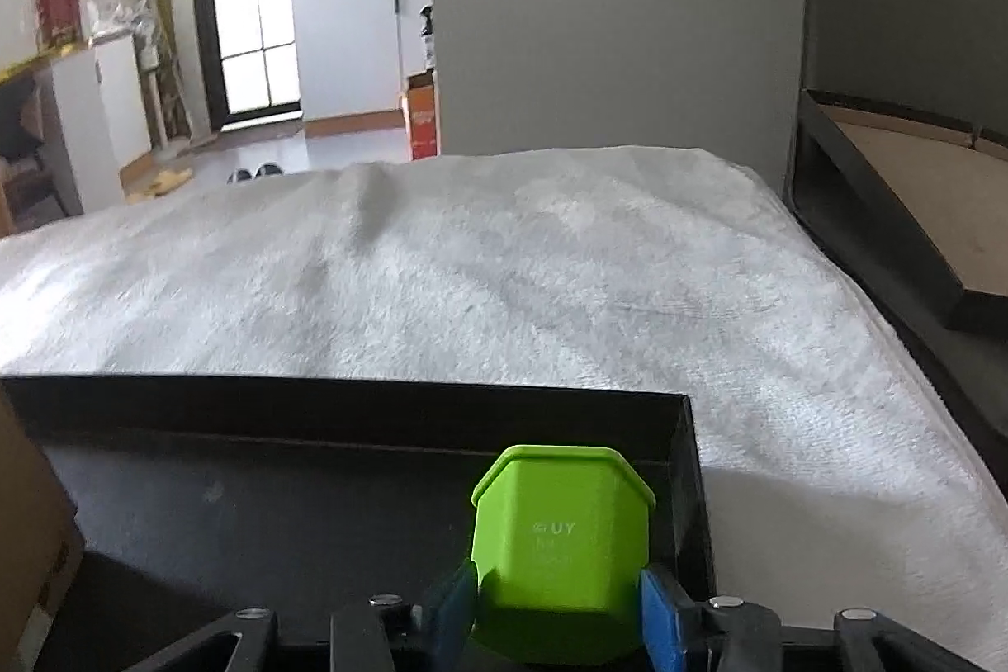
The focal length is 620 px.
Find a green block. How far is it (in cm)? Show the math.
Position in the image: (561, 532)
Edge pixels: (472, 552), (648, 558)
Size in the image = sqrt((648 - 472)^2 + (558 - 552)^2) = 176 px
Actual size ≈ 3.8 cm
Depth = focal length * actual size / size in the image = 620 * 3.8 / 176 = 13.4 cm
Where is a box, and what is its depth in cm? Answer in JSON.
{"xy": [987, 224], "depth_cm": 40.5}
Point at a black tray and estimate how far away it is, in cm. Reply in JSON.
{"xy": [300, 499], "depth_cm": 20.4}
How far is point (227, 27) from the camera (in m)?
2.167
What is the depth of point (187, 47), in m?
2.135
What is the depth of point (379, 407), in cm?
21.3
